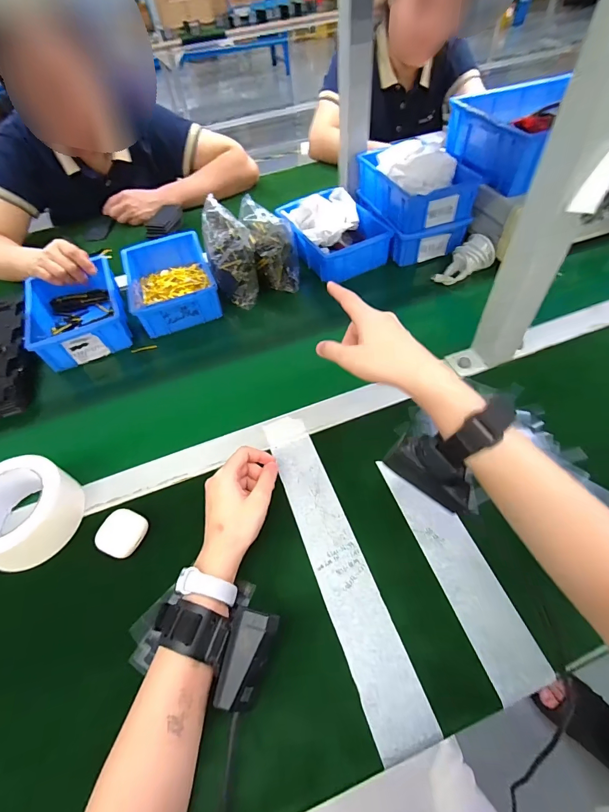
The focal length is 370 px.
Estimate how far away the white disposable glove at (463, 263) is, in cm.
62.5
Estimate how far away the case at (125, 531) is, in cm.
40.3
